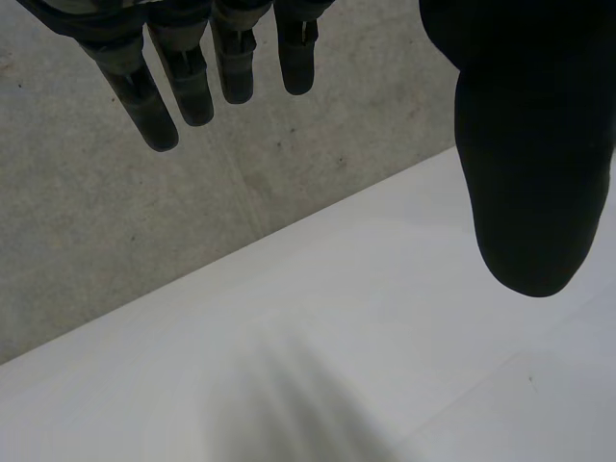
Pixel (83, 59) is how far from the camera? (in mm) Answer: 580
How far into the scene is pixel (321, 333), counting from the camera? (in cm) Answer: 35.4
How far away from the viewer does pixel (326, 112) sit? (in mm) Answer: 750
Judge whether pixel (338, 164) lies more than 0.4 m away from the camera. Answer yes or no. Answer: Yes
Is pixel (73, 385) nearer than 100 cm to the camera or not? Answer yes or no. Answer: Yes
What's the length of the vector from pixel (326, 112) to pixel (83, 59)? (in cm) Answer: 42.2
